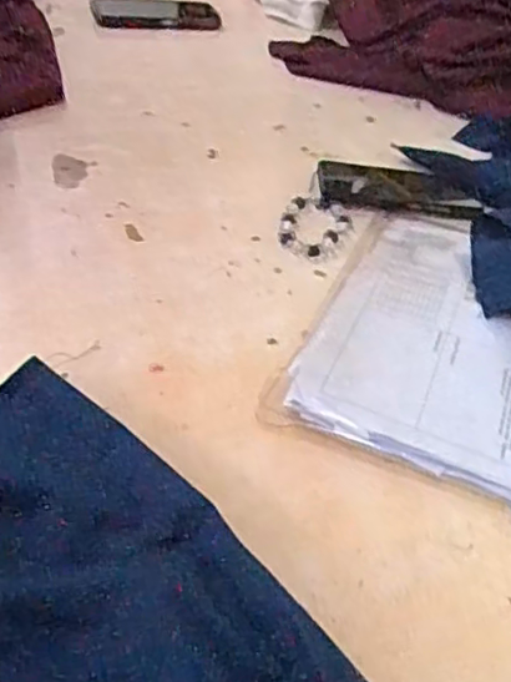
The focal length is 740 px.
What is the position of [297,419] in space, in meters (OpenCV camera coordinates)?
(0.028, 0.052, 0.484)

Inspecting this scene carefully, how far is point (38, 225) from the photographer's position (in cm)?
66.0

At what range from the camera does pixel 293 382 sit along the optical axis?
1.651 feet

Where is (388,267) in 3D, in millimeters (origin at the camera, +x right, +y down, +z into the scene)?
(114, -63, 632)

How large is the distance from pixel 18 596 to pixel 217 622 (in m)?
0.100

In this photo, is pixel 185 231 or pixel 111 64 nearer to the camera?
pixel 185 231

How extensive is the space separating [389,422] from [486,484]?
0.074 meters

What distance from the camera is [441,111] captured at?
96.7 centimetres

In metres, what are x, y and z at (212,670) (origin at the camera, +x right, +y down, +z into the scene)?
(-0.020, 0.158, 0.351)

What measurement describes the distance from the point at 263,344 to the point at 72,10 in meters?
0.720

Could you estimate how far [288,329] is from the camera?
57.2 centimetres

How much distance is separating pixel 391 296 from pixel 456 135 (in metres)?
0.377

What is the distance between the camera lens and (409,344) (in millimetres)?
542

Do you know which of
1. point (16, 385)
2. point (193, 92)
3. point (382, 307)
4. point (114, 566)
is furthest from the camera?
point (193, 92)

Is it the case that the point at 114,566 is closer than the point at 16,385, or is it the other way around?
the point at 114,566

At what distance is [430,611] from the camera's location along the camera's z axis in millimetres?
399

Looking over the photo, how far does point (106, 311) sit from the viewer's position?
57.4cm

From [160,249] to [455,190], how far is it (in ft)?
1.059

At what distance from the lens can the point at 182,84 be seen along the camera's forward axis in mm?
922

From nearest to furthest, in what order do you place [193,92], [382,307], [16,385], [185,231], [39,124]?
[16,385]
[382,307]
[185,231]
[39,124]
[193,92]

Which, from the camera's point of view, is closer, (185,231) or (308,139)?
(185,231)

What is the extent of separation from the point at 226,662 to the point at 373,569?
105 millimetres

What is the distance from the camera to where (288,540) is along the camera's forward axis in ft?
1.403
